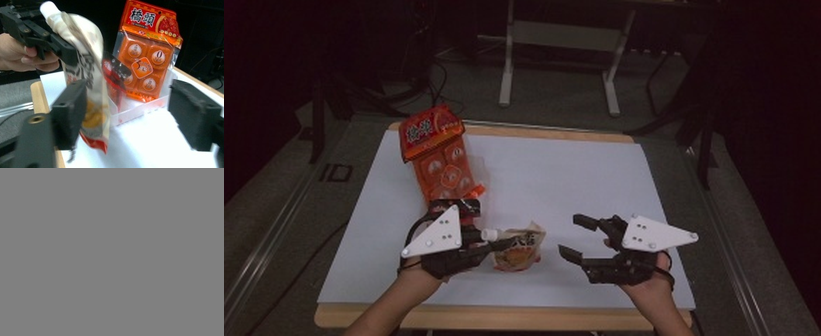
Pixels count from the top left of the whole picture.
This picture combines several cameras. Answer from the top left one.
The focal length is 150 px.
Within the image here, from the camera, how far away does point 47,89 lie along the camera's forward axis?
492 mm

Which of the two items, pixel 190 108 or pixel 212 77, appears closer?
pixel 190 108

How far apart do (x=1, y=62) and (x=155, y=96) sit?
1.241 ft

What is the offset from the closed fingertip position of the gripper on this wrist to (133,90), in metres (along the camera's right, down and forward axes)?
(0.055, 0.011, 0.335)

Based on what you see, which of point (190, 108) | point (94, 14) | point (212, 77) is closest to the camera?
point (190, 108)

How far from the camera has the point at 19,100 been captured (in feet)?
4.585

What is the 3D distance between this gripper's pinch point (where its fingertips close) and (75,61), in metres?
0.080

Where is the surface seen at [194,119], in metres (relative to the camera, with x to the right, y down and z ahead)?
(0.041, 0.018, 0.074)

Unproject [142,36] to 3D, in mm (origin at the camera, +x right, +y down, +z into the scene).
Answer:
(84, -131, 420)

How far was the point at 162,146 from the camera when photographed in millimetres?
335

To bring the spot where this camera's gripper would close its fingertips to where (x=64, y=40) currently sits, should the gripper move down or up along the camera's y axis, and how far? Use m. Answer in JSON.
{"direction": "up", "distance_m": 0.054}

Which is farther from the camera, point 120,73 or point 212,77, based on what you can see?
point 212,77

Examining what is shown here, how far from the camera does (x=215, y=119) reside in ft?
0.230

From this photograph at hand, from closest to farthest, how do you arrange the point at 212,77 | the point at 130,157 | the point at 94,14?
1. the point at 130,157
2. the point at 94,14
3. the point at 212,77

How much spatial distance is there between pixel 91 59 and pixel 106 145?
0.107 meters

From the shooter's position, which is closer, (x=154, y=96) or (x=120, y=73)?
(x=120, y=73)

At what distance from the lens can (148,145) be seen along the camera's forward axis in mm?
337

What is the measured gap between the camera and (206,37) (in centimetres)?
141.4

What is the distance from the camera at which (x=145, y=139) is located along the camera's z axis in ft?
1.141

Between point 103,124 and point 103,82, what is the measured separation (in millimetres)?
50

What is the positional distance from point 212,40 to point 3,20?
1.641 m

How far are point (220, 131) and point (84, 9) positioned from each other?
1327 mm

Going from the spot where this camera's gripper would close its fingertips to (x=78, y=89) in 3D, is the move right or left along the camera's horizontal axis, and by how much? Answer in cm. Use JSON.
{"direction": "left", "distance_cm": 2.8}

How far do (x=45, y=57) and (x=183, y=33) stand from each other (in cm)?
160.8

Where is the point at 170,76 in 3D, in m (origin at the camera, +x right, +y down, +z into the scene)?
(0.167, -0.021, 0.434)

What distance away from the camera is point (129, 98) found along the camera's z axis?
1.523 feet

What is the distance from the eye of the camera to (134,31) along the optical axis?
42.2cm
